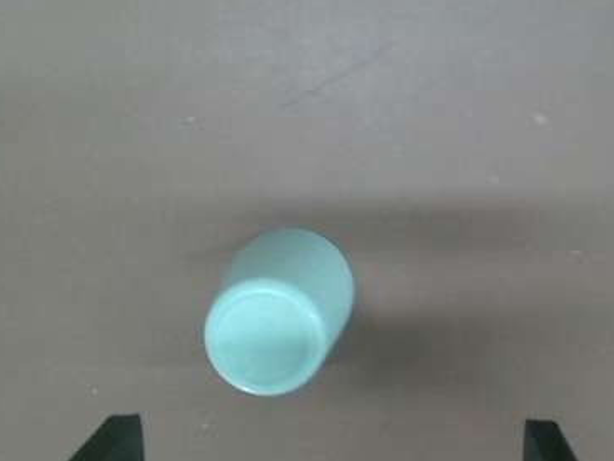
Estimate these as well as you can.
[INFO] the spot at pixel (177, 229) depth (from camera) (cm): 38.6
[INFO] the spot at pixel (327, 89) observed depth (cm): 36.1
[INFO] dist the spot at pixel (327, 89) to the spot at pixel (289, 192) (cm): 6.3
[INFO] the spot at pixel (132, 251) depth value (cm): 39.2
